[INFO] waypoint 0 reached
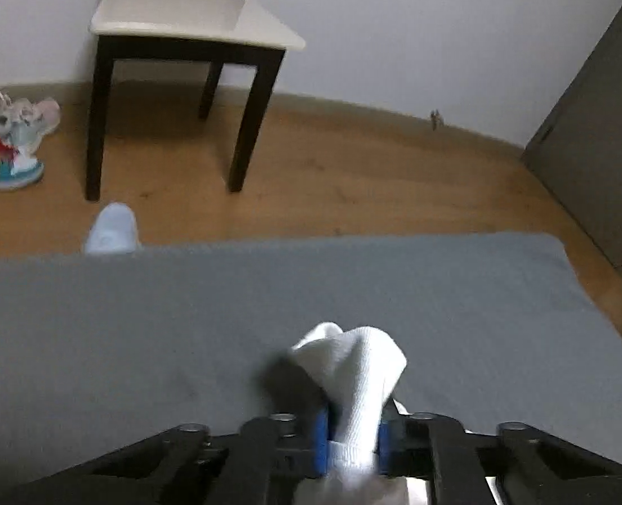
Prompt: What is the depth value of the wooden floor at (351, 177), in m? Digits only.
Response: 1.270

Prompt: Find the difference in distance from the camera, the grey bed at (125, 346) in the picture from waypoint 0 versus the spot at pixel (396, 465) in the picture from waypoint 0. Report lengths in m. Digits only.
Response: 0.072

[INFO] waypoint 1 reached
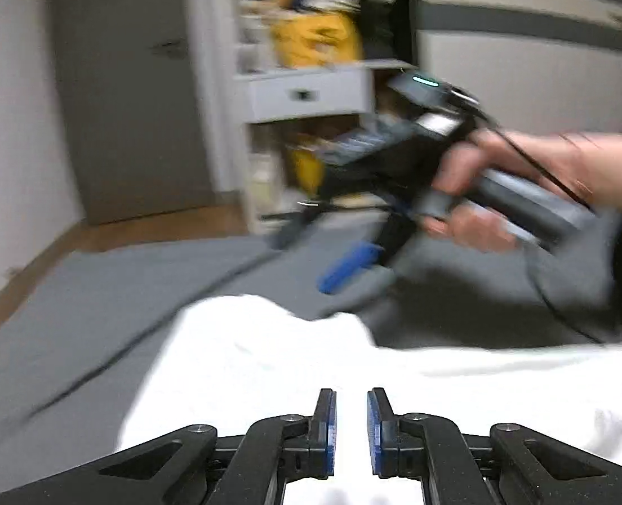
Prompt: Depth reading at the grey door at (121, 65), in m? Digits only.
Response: 1.917

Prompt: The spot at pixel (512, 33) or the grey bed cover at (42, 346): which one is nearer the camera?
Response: grey bed cover at (42, 346)

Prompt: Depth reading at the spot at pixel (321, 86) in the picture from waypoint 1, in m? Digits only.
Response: 1.602

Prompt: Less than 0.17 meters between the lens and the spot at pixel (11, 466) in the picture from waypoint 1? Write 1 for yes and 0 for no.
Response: 0

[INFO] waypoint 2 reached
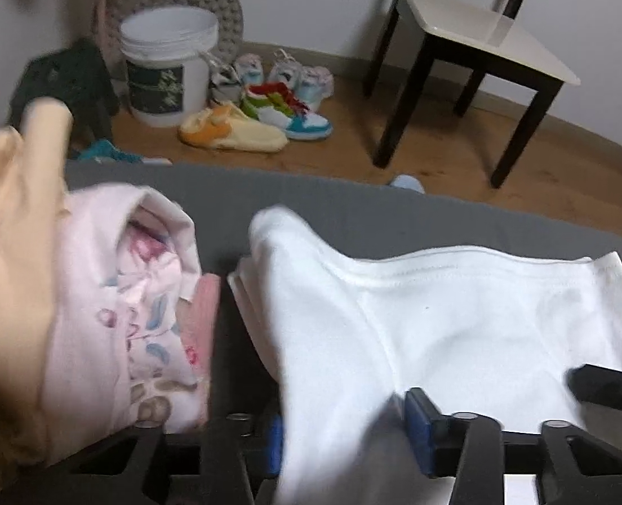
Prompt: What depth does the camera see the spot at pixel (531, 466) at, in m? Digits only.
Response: 0.079

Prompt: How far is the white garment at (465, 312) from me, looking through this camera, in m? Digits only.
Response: 0.174

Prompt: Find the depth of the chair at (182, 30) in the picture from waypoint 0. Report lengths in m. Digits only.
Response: 0.654

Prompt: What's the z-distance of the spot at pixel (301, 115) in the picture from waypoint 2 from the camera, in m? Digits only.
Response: 1.073

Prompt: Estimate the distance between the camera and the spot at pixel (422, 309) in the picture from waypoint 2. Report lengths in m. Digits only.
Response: 0.173

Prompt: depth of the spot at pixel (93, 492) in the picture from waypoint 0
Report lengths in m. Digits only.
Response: 0.058

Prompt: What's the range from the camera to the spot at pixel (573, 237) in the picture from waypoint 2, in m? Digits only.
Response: 0.296

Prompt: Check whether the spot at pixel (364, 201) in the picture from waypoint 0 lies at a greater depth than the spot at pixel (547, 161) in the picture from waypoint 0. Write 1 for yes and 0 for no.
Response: 0

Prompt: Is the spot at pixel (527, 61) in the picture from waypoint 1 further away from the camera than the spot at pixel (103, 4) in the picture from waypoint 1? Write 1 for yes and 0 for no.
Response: 0

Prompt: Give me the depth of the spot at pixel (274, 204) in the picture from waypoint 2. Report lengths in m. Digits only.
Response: 0.258

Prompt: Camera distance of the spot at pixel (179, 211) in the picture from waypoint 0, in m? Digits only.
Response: 0.932

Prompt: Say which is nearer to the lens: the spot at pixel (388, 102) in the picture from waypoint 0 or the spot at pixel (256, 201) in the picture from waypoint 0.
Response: spot at pixel (256, 201) in the picture from waypoint 0

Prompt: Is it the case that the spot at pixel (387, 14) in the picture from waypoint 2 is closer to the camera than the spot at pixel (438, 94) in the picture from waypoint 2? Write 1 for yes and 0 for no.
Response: 1

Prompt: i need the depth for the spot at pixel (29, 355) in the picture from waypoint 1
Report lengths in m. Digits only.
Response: 0.435

